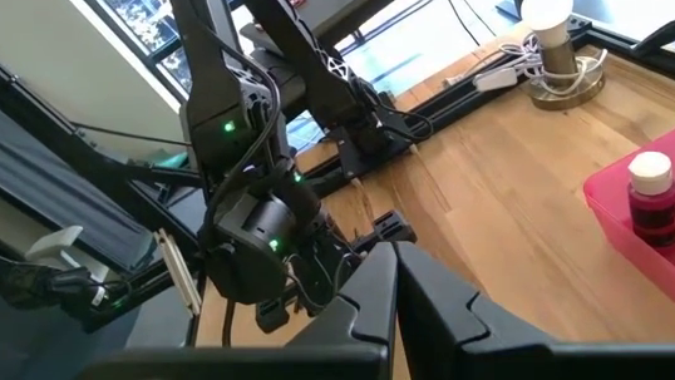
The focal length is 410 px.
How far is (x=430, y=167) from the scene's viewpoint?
1.941 feet

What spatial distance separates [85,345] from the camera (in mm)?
1413

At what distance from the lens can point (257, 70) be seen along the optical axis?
36.6 cm

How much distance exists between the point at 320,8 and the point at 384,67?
2142 millimetres

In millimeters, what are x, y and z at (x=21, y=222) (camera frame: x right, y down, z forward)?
(-1772, 183, 2378)

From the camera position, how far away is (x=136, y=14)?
10.497 feet

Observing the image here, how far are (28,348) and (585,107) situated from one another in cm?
197.1

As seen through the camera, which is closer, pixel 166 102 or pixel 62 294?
pixel 62 294

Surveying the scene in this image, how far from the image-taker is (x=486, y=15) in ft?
8.88

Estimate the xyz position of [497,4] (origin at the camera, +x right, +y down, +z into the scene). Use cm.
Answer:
(111.0, -128.9, 272.9)

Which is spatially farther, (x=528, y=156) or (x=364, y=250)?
(x=528, y=156)

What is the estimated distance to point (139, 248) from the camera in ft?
9.52

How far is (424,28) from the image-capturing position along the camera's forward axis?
317.9 centimetres

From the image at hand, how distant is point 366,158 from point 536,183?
27.3cm

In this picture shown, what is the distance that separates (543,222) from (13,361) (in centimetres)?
187.6

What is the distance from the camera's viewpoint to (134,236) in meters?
2.92

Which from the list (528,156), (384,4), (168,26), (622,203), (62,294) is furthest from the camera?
(168,26)

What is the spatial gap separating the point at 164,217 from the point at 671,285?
0.65 metres

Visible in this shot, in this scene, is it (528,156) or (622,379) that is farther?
(528,156)

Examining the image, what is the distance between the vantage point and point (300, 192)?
371 mm

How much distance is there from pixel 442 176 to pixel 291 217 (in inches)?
11.41

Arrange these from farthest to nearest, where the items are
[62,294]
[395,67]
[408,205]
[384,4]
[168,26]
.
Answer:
[168,26] > [395,67] > [384,4] > [62,294] > [408,205]

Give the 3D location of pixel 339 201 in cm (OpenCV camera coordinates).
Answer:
(0.4, 1.8, 65.8)
